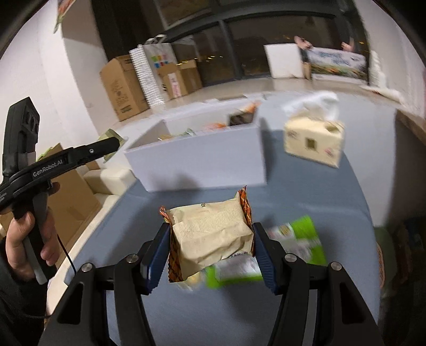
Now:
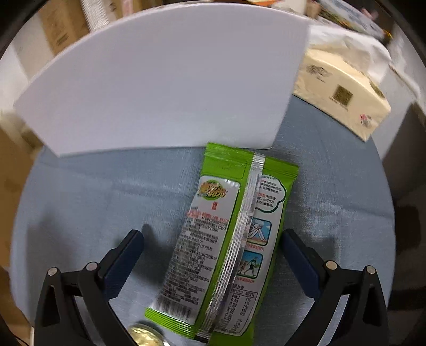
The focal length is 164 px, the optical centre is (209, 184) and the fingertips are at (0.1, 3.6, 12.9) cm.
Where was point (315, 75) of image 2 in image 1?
[293, 137]
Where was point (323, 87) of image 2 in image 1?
[299, 143]
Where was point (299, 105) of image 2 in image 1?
[289, 159]
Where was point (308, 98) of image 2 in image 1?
[295, 153]
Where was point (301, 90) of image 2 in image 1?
[290, 149]
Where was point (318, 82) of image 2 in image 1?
[295, 141]
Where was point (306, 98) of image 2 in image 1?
[294, 153]
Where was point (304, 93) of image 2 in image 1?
[292, 150]
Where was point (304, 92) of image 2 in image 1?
[292, 150]
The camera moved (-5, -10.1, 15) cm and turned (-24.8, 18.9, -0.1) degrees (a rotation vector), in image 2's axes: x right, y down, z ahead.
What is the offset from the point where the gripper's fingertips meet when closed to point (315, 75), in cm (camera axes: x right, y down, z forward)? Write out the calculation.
Match in image 1: (293, 137)
Lens distortion: too large to triangulate
Depth ~ 13.7 cm
Right of the camera ~ 13.2 cm
Down from the camera ~ -13.5 cm
From the fingertips = (right, down, depth) - fingertips = (13.2, -13.5, 13.7) - (0.1, 3.6, 12.9) = (13.1, -17.1, 0.8) cm
Would closing now pinch that exact spot? no
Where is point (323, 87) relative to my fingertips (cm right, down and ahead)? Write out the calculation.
Match in image 1: (299, 143)
Lens distortion: too large to triangulate
Depth ~ 14.3 cm
Right of the camera ~ 14.4 cm
Down from the camera ~ -12.2 cm
From the fingertips = (right, down, depth) - fingertips = (14.4, -12.2, 14.3) - (0.1, 3.6, 12.9) = (14.3, -15.8, 1.4) cm
Would closing now pinch that exact spot? no
